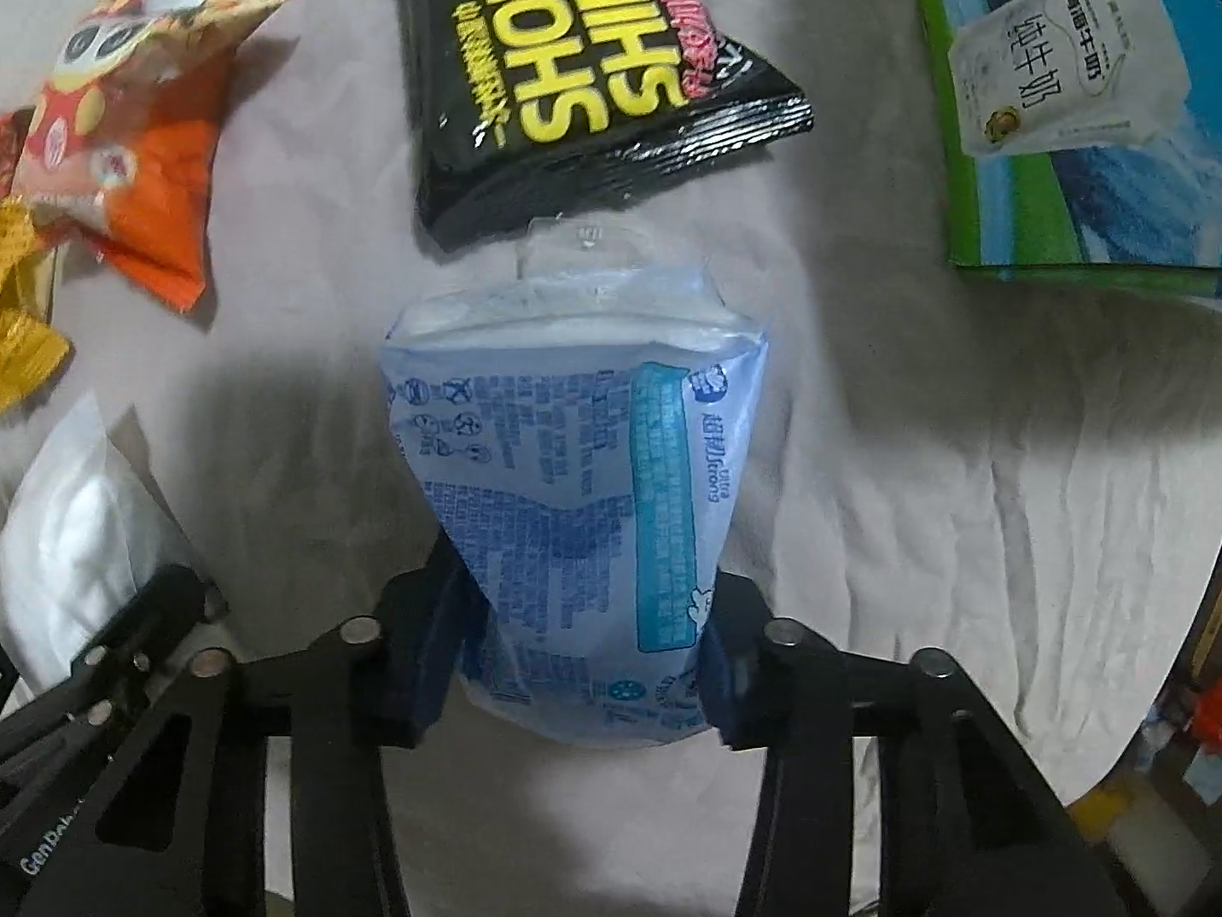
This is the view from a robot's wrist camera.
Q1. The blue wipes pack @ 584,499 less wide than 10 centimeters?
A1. Yes.

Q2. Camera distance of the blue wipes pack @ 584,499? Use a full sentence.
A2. The distance from the camera to the blue wipes pack @ 584,499 is 8.3 centimeters.

